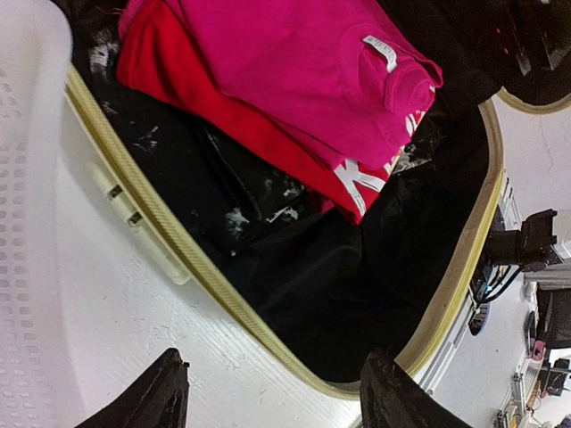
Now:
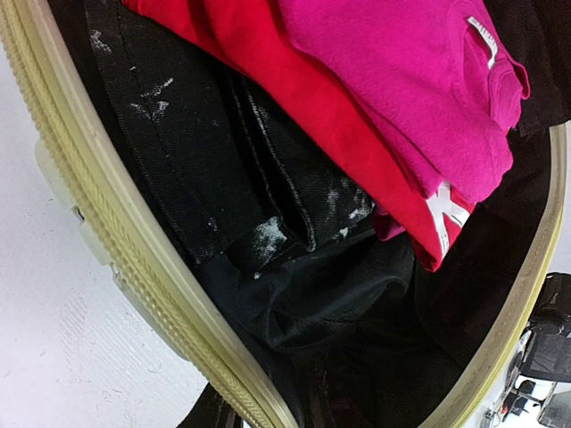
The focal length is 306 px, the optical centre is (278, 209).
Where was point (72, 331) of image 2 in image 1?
[131, 274]
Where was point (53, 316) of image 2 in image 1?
[116, 264]
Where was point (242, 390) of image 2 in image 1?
moved
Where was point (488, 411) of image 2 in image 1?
[515, 374]
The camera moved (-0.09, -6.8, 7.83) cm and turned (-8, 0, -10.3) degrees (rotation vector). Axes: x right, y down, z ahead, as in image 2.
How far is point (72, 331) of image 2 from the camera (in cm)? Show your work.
In image 1: (131, 274)
Lens distortion: too large to triangulate
Estimated depth ≈ 13.3 cm
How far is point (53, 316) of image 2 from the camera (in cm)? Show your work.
In image 1: (116, 264)
Lens distortion: too large to triangulate
Estimated depth ≈ 12.7 cm
